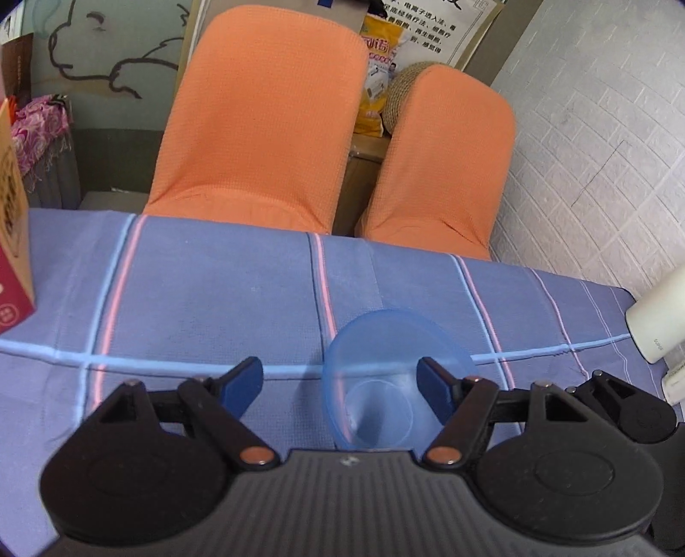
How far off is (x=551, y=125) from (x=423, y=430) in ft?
3.209

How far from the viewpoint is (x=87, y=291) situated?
15.3 cm

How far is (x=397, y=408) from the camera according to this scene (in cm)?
19.2

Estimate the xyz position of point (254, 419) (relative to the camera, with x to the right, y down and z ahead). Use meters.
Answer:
(-0.054, 0.073, 0.156)

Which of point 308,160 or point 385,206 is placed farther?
point 385,206

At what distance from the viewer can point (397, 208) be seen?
733 mm

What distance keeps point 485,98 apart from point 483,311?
0.628 m

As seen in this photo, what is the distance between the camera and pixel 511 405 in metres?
0.086

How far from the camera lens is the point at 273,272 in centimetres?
22.3

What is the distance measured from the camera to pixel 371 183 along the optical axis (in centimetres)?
95.2

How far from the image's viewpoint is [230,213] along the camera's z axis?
22.78 inches

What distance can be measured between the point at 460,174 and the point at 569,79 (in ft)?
1.757

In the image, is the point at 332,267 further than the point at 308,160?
No

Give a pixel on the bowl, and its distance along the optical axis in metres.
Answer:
(397, 377), 0.200 metres

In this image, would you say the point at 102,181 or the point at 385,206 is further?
the point at 102,181

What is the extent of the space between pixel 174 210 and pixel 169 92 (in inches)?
26.60

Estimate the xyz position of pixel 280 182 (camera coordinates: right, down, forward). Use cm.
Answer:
(-14.5, -20.2, 60.1)

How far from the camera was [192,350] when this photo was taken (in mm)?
165
